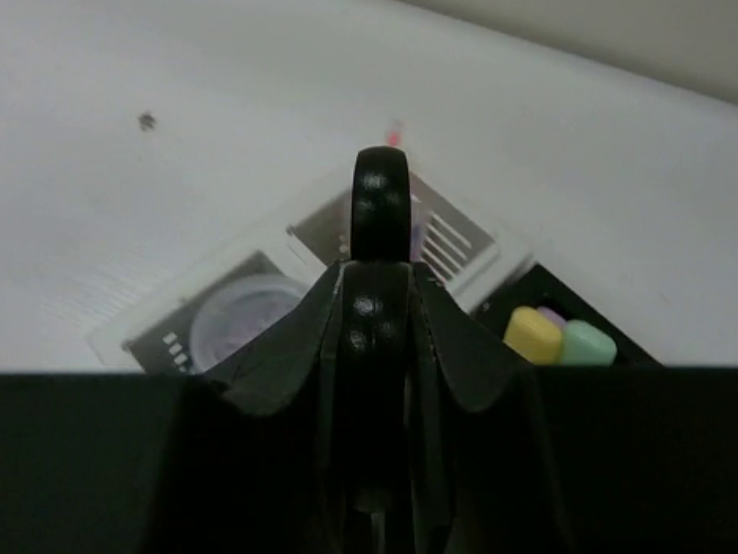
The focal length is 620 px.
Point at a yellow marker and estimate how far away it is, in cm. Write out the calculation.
Pixel: (534, 338)
Opposite edges: (511, 320), (559, 355)
Size in the image = sqrt((559 - 511)^2 + (355 - 320)^2) = 59 px
Actual size ≈ 2.5 cm
Distance from the camera = focal length * actual size / size in the image = 620 * 2.5 / 59 = 26.3 cm
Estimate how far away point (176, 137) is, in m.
0.52
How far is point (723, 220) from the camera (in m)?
0.49
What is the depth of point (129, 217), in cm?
46.6
